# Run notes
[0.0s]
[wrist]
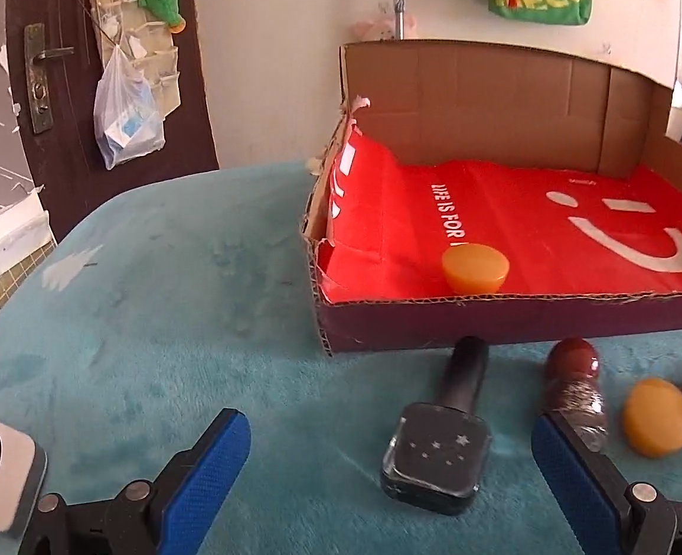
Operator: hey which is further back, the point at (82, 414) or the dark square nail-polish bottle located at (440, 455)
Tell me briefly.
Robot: It's the point at (82, 414).
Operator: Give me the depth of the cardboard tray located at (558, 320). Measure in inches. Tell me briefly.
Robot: About 5.6 inches from the camera.
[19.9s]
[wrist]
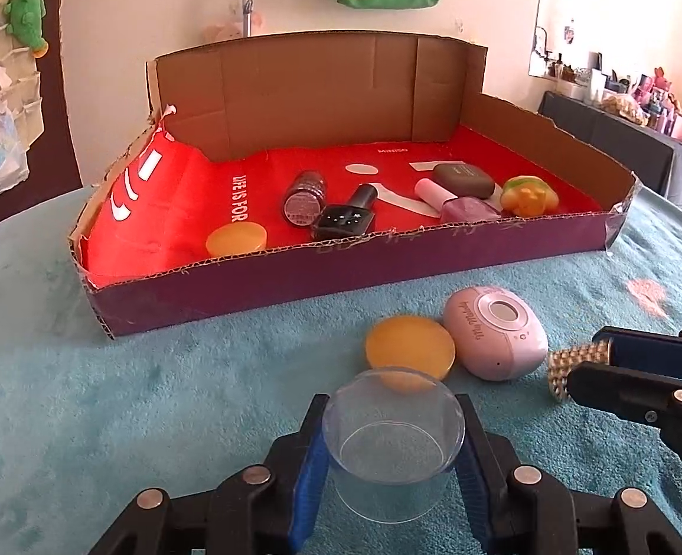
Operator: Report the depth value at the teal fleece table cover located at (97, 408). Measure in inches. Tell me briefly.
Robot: About 5.4 inches.
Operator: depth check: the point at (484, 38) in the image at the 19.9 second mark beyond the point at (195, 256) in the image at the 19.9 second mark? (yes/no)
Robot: Yes.
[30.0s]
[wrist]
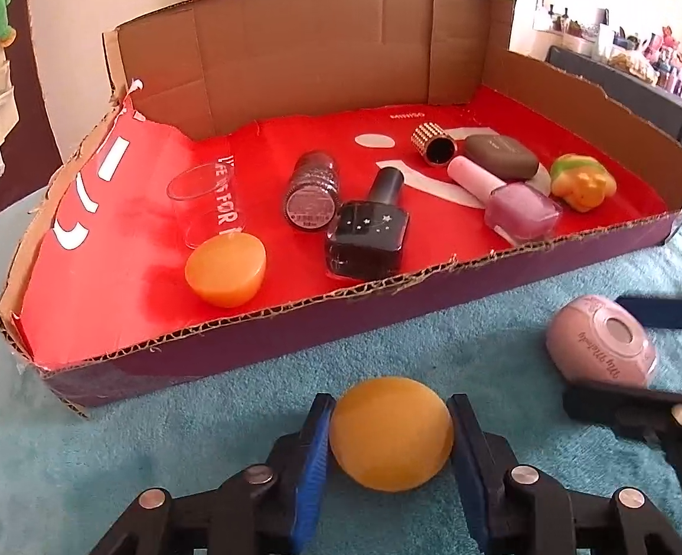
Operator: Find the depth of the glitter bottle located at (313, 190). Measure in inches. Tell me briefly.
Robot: Close to 6.8 inches.
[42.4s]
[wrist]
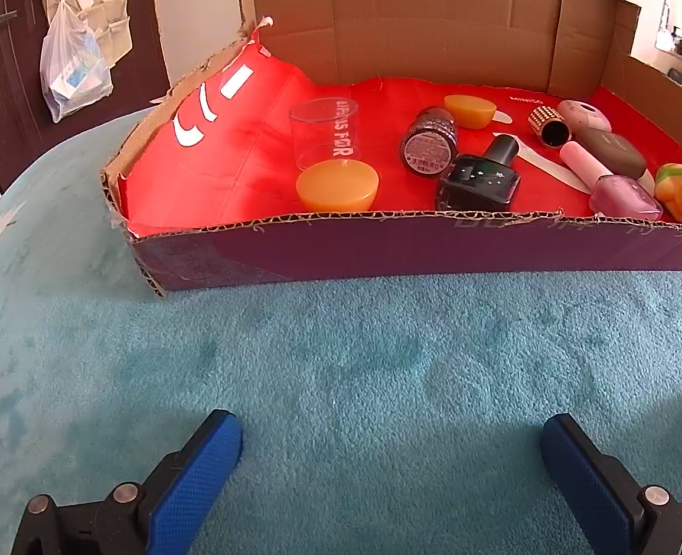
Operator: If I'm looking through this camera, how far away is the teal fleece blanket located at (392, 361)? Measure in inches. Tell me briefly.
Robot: 4.7 inches, roughly.
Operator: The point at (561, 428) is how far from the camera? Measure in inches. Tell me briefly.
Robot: It's roughly 3.2 inches from the lens.
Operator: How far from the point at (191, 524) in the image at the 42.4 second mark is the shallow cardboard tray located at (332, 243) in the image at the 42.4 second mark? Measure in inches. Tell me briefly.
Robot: approx 3.7 inches
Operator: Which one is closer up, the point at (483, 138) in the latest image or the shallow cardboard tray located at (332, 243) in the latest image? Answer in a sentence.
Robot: The shallow cardboard tray located at (332, 243) in the latest image is closest.
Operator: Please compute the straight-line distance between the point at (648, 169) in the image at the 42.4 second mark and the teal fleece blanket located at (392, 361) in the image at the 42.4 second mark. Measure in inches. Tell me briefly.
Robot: Close to 10.4 inches.
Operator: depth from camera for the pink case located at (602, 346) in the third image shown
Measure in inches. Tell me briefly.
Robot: The depth is 4.2 inches.
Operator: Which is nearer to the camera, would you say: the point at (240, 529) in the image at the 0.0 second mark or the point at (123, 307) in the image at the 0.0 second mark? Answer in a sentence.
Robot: The point at (240, 529) in the image at the 0.0 second mark is closest.
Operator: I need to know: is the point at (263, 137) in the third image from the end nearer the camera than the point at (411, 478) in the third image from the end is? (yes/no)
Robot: No.
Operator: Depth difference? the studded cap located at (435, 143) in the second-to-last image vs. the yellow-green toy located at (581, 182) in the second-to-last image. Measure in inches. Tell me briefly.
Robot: It's 2.1 inches farther away.
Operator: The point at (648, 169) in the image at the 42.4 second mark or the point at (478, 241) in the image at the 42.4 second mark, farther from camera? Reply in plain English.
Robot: The point at (648, 169) in the image at the 42.4 second mark, by depth.
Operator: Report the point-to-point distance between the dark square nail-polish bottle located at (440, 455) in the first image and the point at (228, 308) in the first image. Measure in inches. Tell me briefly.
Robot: The distance is about 5.9 inches.
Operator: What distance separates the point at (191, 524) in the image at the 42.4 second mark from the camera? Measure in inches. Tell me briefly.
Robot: Maybe 2.7 inches.
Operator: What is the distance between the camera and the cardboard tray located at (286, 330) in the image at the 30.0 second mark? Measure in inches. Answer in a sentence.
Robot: The cardboard tray located at (286, 330) in the image at the 30.0 second mark sits about 4.6 inches away.
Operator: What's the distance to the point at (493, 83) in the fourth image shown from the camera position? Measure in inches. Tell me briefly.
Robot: Somewhere near 11.8 inches.
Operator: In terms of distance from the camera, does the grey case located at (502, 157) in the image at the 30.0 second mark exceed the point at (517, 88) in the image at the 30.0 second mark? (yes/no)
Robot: No.
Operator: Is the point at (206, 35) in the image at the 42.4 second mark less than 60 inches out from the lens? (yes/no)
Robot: Yes.
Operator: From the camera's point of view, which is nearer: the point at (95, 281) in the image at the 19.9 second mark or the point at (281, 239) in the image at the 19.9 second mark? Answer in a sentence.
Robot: The point at (95, 281) in the image at the 19.9 second mark is closer to the camera.
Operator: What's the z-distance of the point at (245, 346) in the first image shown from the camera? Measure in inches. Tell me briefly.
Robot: It's roughly 7.2 inches from the lens.
